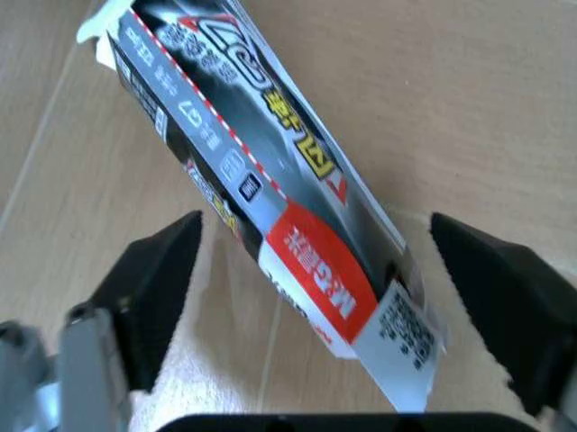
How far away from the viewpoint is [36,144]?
0.525 feet

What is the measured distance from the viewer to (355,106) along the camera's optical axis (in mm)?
172

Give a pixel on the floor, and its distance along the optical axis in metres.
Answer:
[469,109], 0.174 metres

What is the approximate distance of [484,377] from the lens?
14.4 centimetres

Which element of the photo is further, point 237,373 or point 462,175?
point 462,175

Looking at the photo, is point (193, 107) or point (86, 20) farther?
point (86, 20)

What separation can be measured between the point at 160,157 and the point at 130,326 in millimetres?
104

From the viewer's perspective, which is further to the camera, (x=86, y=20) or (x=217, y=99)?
(x=86, y=20)

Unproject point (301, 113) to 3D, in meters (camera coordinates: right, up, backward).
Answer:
(0.008, 0.036, -0.134)

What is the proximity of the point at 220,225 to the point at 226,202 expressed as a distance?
1.63 inches

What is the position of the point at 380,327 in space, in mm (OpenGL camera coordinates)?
(31, -26, -93)

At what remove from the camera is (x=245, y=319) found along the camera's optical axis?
0.477 feet

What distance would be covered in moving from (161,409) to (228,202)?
0.08m

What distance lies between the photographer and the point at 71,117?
163 mm

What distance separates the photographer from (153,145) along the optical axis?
0.16 m

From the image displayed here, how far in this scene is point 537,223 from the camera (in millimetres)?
161

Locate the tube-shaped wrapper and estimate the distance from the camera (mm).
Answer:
(270, 207), 107 mm

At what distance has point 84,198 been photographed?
0.508 feet

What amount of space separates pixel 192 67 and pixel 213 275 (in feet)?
0.24
